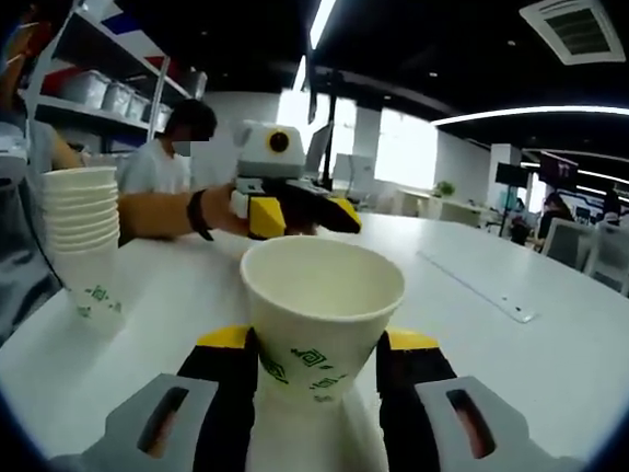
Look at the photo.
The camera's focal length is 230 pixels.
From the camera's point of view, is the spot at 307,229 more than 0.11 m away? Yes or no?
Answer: Yes.
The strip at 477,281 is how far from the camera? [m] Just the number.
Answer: 0.33
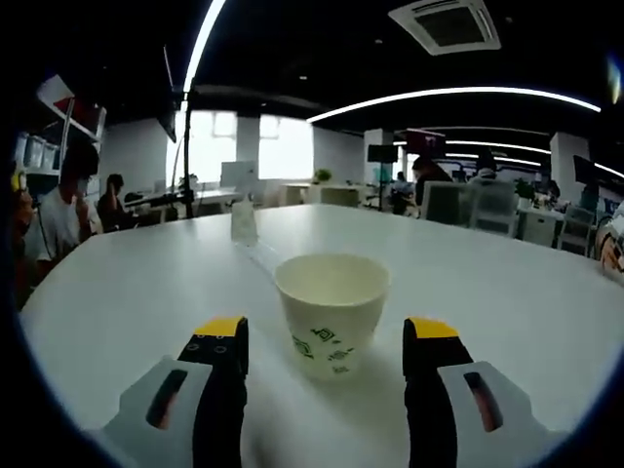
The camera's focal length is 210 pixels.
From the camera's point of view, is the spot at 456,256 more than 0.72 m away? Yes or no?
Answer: No.
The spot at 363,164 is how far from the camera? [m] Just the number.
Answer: 7.09
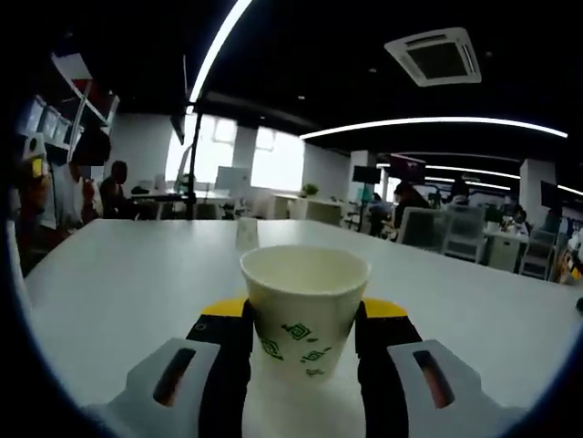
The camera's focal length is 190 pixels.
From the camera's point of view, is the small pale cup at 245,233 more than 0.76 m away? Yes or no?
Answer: No.
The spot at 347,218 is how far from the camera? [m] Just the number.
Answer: 5.14
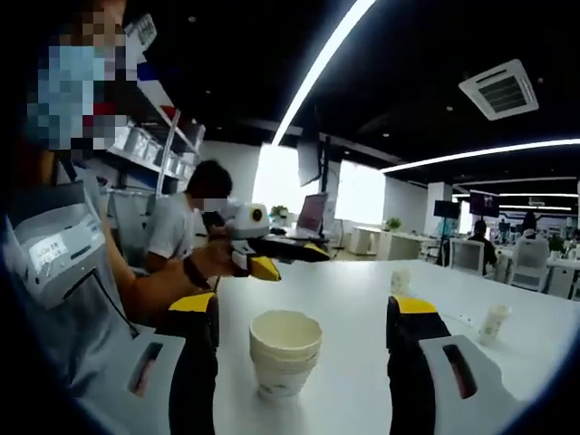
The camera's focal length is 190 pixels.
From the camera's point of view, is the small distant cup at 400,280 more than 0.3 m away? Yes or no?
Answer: Yes.
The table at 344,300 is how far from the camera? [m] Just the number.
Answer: 0.50
